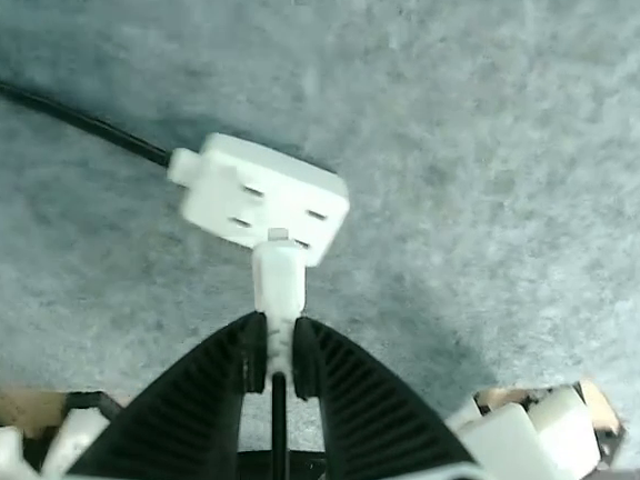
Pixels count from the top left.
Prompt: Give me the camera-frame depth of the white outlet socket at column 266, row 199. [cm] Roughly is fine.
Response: 16

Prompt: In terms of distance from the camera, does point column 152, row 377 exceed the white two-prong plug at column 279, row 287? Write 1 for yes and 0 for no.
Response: 1

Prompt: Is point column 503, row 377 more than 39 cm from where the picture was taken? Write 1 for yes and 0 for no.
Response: 0

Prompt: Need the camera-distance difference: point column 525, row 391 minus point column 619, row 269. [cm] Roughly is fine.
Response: 4

